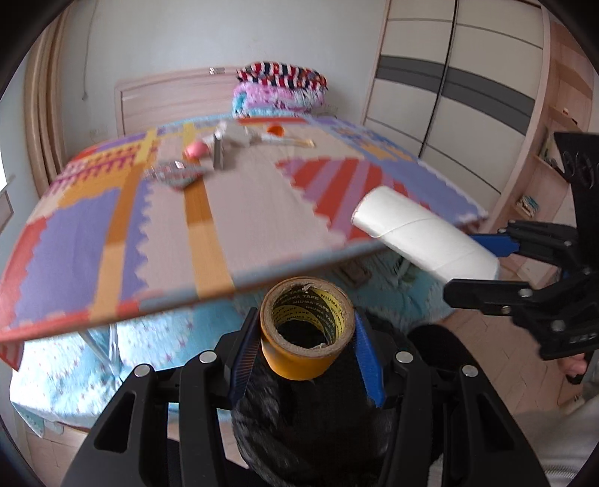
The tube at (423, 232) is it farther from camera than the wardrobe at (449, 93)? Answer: no
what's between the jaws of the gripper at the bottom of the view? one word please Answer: tape
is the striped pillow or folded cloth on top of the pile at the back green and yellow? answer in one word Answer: no
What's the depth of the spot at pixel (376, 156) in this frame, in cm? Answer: Somewhere near 39.9 centimetres.
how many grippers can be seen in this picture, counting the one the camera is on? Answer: there are two grippers.
